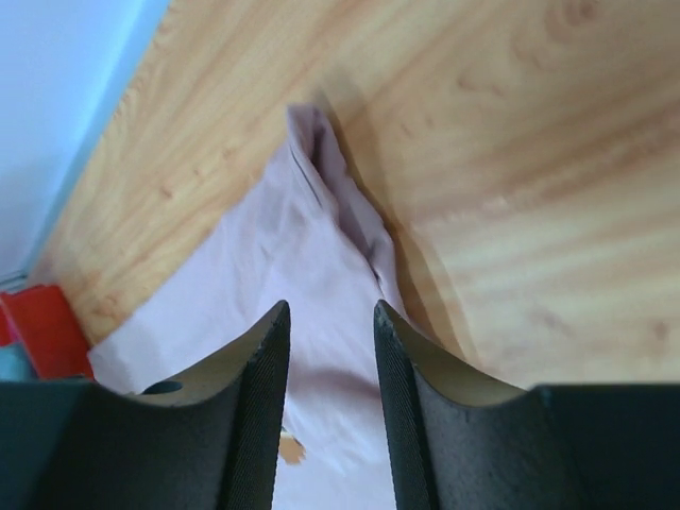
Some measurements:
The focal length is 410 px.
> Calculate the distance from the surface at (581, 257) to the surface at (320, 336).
6.4 inches
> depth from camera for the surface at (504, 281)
7.5 inches
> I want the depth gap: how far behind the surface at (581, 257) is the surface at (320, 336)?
4.2 inches
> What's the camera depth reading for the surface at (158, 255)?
16.0 inches
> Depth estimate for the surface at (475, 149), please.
7.1 inches
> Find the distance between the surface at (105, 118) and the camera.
15.6 inches
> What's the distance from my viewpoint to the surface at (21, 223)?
23.7 inches
